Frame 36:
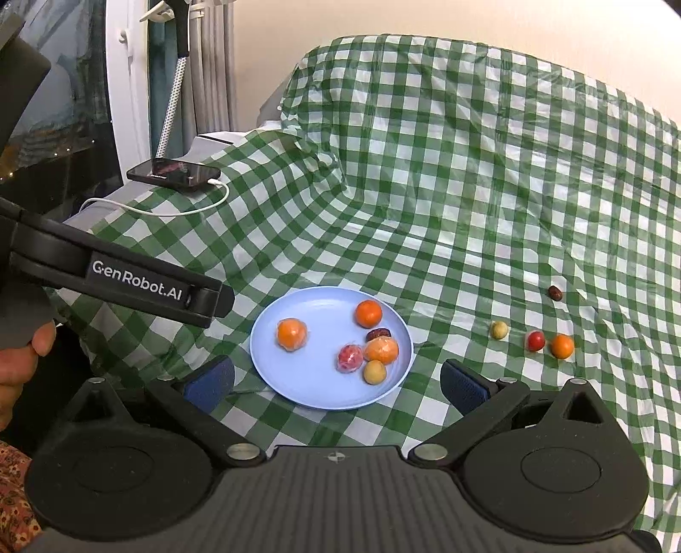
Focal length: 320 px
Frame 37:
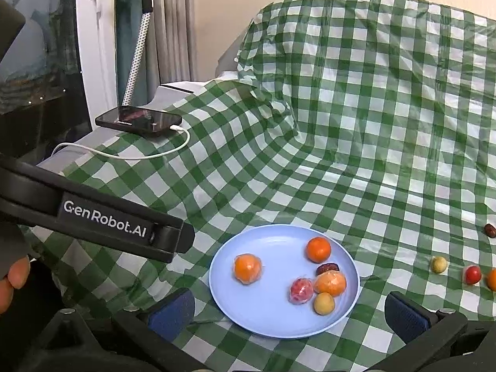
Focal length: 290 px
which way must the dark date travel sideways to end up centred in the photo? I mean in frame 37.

left

